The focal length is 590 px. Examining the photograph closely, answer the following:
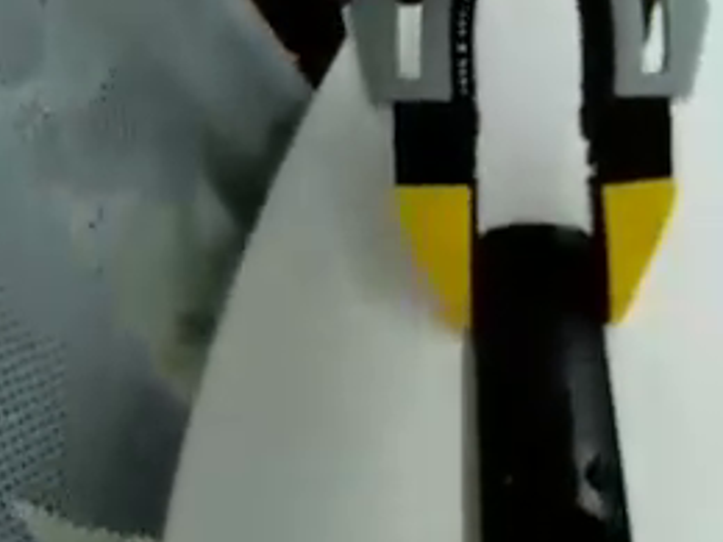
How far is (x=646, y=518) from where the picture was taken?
0.435 ft

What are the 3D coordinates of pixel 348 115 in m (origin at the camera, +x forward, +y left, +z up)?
(0.256, 0.008, 0.068)

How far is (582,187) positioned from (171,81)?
0.555 ft

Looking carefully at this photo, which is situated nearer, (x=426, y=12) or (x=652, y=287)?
(x=426, y=12)

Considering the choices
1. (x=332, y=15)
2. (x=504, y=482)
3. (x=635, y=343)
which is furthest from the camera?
(x=332, y=15)

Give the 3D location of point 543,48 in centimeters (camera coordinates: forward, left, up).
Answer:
(26.6, -8.4, 11.1)

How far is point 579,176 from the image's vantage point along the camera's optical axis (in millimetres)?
209

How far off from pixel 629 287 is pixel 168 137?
0.18 metres

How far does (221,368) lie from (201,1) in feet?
0.49

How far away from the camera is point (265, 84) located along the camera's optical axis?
261mm

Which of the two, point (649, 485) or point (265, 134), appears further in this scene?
point (265, 134)

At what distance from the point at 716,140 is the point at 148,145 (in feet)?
0.76

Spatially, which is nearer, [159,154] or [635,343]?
[635,343]

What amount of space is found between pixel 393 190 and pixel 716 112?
0.15m

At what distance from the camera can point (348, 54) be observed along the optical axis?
29.0cm

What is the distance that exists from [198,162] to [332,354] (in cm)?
10.6

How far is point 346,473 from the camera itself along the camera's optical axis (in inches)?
6.32

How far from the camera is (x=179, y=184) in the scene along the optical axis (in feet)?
0.75

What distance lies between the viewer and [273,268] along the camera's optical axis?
211 millimetres

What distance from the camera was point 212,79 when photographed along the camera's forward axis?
0.24 metres

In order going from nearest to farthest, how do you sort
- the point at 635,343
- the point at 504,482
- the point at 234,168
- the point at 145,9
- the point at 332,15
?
1. the point at 504,482
2. the point at 635,343
3. the point at 145,9
4. the point at 234,168
5. the point at 332,15

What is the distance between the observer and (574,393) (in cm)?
14.4

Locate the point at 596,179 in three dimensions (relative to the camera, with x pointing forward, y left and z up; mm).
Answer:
(148, -62, 25)
